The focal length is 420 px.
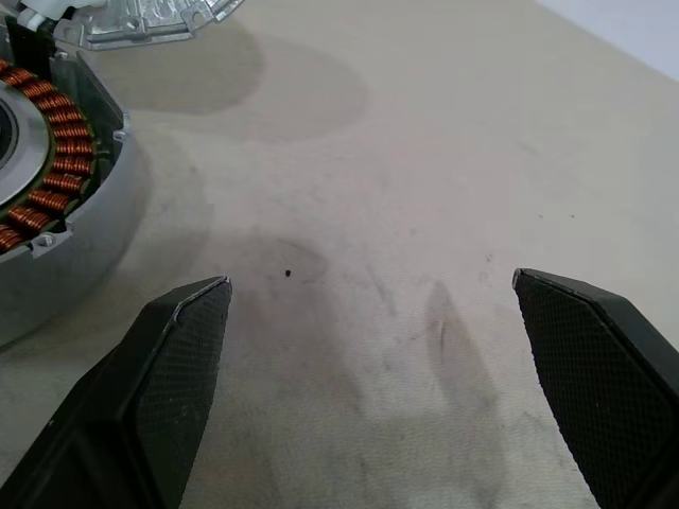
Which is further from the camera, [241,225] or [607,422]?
[241,225]

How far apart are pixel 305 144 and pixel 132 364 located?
0.386ft

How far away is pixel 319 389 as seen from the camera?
0.335 ft

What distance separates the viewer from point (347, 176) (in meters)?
0.16

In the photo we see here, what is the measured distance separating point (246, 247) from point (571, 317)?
84 millimetres

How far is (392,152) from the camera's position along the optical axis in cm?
17.7

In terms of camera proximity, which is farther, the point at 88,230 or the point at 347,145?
the point at 347,145

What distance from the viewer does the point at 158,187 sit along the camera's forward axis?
0.417 ft

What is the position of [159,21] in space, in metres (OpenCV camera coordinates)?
(-0.046, -0.062, 0.110)

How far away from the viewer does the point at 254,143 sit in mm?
153

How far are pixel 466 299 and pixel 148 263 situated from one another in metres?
0.10

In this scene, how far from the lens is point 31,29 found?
0.11 metres

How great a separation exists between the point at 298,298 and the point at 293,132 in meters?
0.08

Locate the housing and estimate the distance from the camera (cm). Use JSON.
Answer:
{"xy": [53, 180], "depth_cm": 9.2}

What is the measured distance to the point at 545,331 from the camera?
0.293 ft

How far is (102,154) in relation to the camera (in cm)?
10.6

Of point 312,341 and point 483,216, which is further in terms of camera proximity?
point 483,216

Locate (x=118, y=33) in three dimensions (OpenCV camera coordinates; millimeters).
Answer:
(-57, -60, 110)
